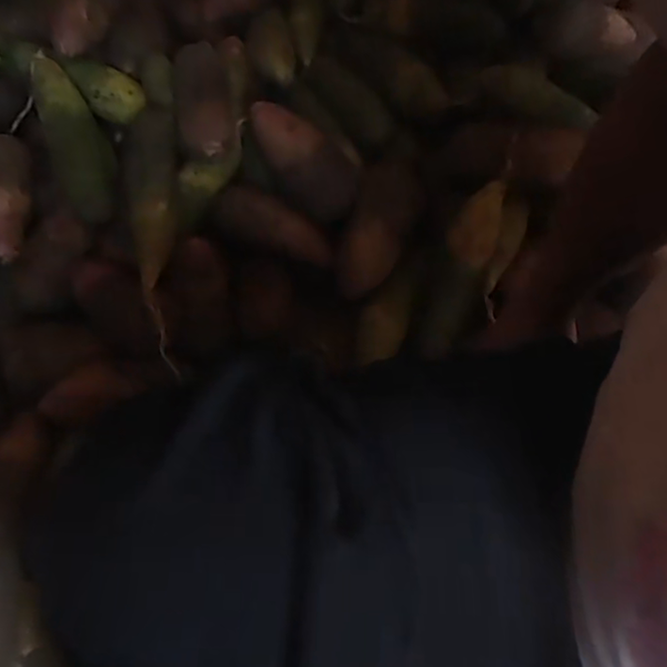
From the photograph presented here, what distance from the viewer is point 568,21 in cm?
77.5

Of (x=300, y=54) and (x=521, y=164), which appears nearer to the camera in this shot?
(x=521, y=164)

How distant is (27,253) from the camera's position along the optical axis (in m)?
0.714

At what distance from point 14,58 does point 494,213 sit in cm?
60.5

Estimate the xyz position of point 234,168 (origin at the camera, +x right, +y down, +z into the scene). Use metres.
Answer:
(-0.118, -0.196, 0.750)

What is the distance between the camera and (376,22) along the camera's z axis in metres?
0.805

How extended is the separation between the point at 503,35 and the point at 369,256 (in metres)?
0.329

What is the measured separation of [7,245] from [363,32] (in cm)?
50.7

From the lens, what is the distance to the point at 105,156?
73.9 centimetres

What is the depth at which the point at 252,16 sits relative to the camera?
82.6 centimetres

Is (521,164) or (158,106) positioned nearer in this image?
(521,164)

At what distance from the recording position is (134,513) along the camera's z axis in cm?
24.8

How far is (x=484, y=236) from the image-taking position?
0.699 meters

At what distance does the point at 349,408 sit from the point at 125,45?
0.677 metres

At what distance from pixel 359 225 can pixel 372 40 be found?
0.262m

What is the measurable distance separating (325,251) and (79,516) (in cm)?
52.5

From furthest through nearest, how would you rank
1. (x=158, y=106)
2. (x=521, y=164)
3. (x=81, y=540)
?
(x=158, y=106) > (x=521, y=164) > (x=81, y=540)

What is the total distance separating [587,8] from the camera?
778 millimetres

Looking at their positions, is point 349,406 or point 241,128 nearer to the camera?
point 349,406

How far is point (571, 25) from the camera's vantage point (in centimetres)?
77.5

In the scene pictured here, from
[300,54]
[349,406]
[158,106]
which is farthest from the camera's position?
[300,54]

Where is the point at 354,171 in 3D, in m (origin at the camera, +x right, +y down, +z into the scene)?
(0.024, -0.181, 0.706)

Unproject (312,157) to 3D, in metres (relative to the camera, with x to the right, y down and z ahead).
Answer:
(-0.023, -0.194, 0.696)
